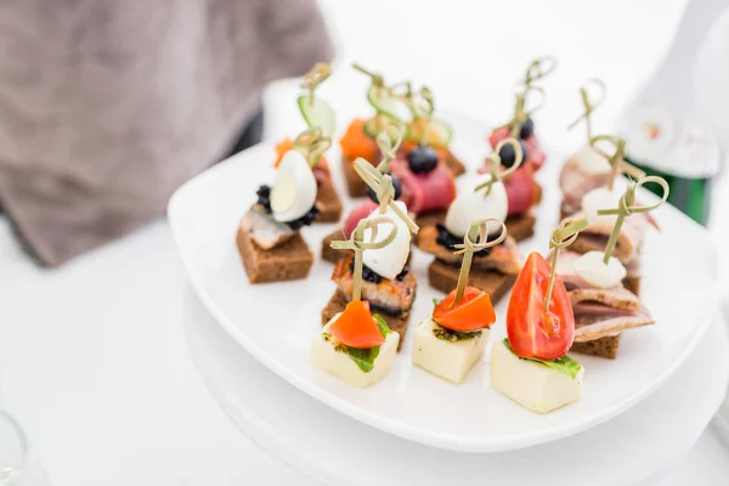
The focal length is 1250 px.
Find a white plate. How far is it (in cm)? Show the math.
Location: (407, 385)
Edge pixels: (188, 273), (684, 356)
Size in pixels = sqrt((684 - 188)**2 + (356 - 273)**2) = 503 px
Real size ~ 23.5 cm
Depth = focal length * real size / size in pixels = 1250 * 23.5 / 503 = 58.4 cm
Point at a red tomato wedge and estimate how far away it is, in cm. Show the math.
Location: (536, 316)
Edge pixels: (532, 253), (546, 360)
Size in pixels = sqrt((546 - 532)**2 + (360 - 253)**2) = 108 px
Real size ~ 4.6 cm
Depth = focal length * real size / size in pixels = 1250 * 4.6 / 108 = 53.2 cm
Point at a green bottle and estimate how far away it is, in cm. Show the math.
Location: (673, 154)
Edge pixels: (633, 105), (710, 204)
Size in pixels = sqrt((710 - 633)**2 + (204 - 105)**2) = 125 px
Real size ~ 7.7 cm
Depth = focal length * real size / size in pixels = 1250 * 7.7 / 125 = 77.0 cm
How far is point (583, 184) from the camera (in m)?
0.664
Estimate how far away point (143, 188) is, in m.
0.754
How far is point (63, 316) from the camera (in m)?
0.673
